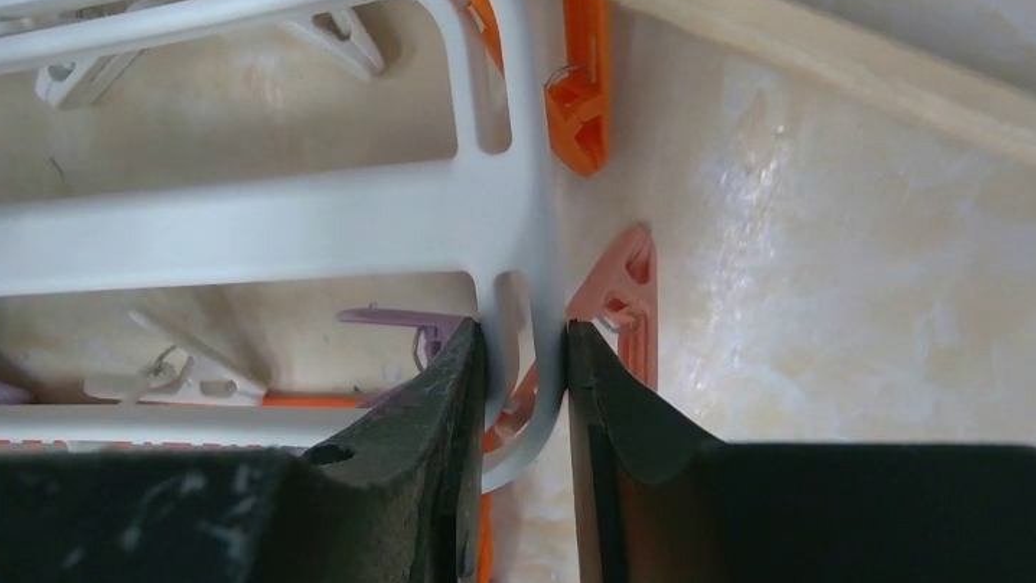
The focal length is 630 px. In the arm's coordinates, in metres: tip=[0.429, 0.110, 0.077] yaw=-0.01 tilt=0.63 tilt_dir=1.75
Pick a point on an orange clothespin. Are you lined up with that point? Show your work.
Orange clothespin: at (574, 90)
Spot straight below the gripper: (562, 264)
Gap right in the picture ≈ 0.004 m
Gap up in the picture ≈ 0.056 m
Picture right, in the arm's axes = (cos(yaw), sin(yaw)) = (cos(-0.01), sin(-0.01)) = (1.000, -0.010)
Picture up, in the arm's axes = (-sin(yaw), cos(yaw)) = (0.010, 1.000)
Move = gap right · picture right + gap up · picture up = 0.004 · (1.000, -0.010) + 0.056 · (0.010, 1.000) = (0.005, 0.056) m
Goal = tip + move = (0.429, 0.110) + (0.005, 0.056) = (0.434, 0.166) m
Length of the move = √(0.005² + 0.056²) = 0.056 m
Lined up (within 0.02 m)? 0.056 ≥ 0.02, so no
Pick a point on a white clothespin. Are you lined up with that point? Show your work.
White clothespin: at (205, 381)
Spot straight below the gripper: (562, 264)
Gap right in the picture ≈ -0.135 m
Gap up in the picture ≈ -0.052 m
Picture right, in the arm's axes = (cos(yaw), sin(yaw)) = (cos(-0.01), sin(-0.01)) = (1.000, -0.010)
Picture up, in the arm's axes = (-sin(yaw), cos(yaw)) = (0.010, 1.000)
Move = gap right · picture right + gap up · picture up = -0.135 · (1.000, -0.010) + (-0.052) · (0.010, 1.000) = (-0.136, -0.051) m
Goal = tip + move = (0.429, 0.110) + (-0.136, -0.051) = (0.293, 0.059) m
Length of the move = √((-0.136)² + (-0.051)²) = 0.145 m
Lined up (within 0.02 m)? 0.145 ≥ 0.02, so no
